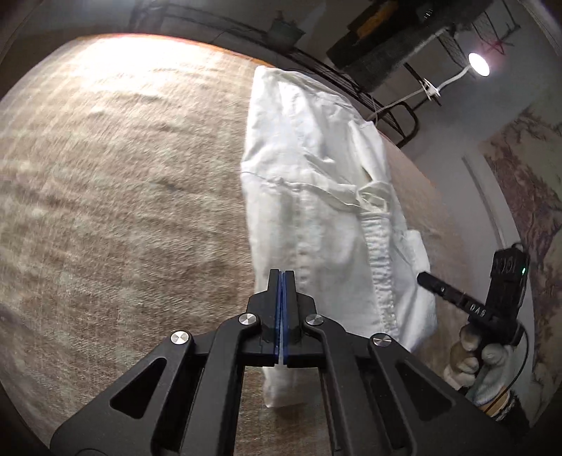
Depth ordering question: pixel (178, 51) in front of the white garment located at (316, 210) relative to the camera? No
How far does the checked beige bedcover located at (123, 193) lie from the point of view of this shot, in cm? In camera coordinates, the checked beige bedcover located at (123, 193) has a depth of 12.2 cm.
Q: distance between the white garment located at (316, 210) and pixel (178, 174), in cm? The white garment located at (316, 210) and pixel (178, 174) are 11.3 cm apart.
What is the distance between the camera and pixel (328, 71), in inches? Pixel (328, 71) sits 34.7 in from the camera.
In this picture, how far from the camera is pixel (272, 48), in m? The distance between the lens and pixel (272, 48) is 0.668 m.
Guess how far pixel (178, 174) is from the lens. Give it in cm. The estimated depth of pixel (178, 174) from the camera is 15.0 cm.
